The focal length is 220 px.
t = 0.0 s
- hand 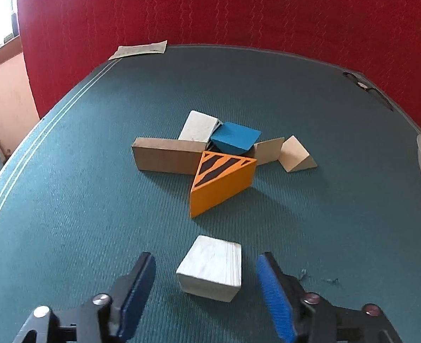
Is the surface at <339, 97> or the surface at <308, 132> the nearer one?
the surface at <308, 132>

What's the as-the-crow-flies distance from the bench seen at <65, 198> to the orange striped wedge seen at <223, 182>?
approx. 0.14 m

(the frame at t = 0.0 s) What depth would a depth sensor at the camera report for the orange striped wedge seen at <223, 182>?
approx. 0.15 m

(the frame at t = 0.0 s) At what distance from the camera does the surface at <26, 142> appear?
approx. 0.22 m

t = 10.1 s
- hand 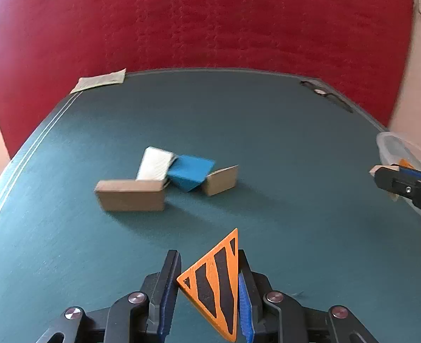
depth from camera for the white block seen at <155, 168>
approx. 0.20 m

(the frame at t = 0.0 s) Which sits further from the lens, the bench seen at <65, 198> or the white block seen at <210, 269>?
the bench

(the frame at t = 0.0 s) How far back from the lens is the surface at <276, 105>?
approx. 0.29 m

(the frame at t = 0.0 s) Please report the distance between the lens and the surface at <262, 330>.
approx. 0.10 m

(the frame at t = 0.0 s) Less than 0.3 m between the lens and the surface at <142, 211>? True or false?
true

